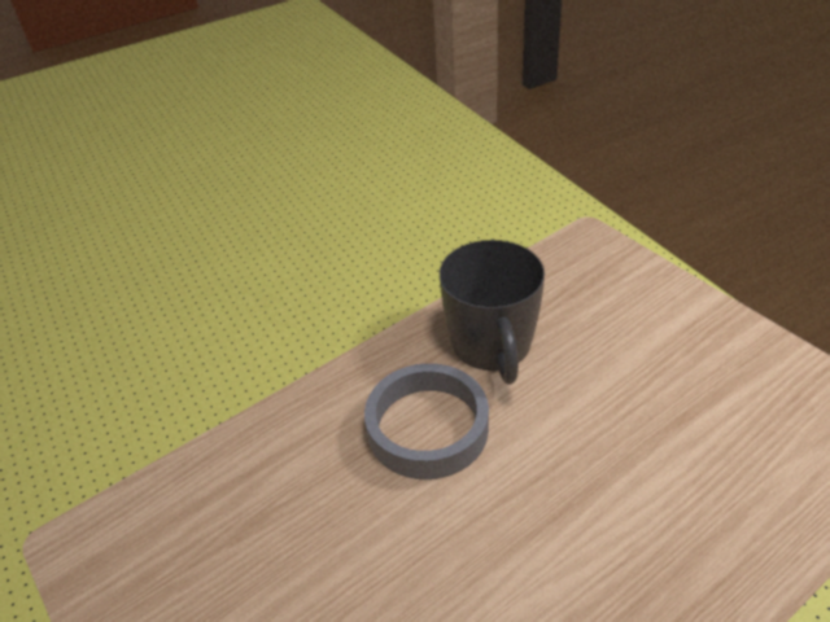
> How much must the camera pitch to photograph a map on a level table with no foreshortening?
About 47°
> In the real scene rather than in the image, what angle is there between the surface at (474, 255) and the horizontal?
About 87°
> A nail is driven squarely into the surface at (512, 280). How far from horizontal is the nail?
About 6°
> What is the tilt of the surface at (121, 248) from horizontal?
About 0°
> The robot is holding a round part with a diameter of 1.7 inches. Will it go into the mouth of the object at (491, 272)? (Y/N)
Y
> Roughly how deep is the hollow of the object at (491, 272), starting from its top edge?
About 2.8 inches
